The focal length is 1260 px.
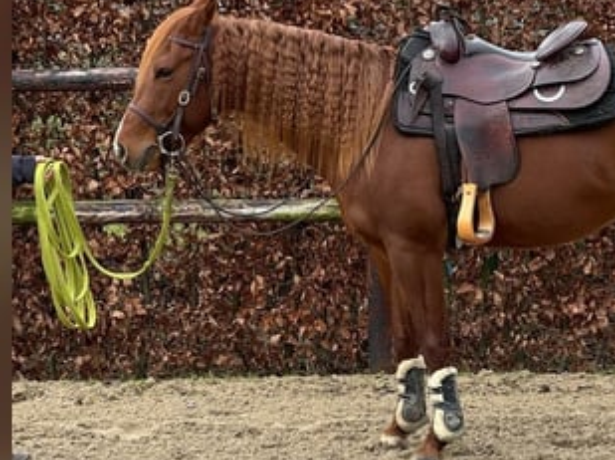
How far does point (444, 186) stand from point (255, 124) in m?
0.86

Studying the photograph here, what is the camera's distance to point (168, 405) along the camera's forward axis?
6.63 meters

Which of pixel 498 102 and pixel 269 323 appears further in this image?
pixel 269 323

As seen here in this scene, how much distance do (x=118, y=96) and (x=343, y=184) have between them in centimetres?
228

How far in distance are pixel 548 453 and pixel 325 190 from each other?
2.26 m

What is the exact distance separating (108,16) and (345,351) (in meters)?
2.28

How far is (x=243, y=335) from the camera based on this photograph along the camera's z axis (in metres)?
7.26

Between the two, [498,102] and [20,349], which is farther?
[20,349]

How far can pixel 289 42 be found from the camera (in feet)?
17.4

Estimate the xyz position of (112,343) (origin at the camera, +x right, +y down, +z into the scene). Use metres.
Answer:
(-1.11, 0.65, 7.40)

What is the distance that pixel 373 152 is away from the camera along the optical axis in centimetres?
521

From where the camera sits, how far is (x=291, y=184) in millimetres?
7005

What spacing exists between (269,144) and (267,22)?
514mm

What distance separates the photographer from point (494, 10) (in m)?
6.89

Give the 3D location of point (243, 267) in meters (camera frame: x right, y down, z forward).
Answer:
(-0.35, 0.21, 7.21)

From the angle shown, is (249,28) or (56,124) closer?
(249,28)

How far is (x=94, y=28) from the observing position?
282 inches

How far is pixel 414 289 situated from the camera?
5.15 metres

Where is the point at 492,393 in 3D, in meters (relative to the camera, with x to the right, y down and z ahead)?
(0.97, 0.85, 6.56)

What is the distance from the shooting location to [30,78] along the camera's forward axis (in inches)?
273

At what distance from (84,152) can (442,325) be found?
2844 millimetres
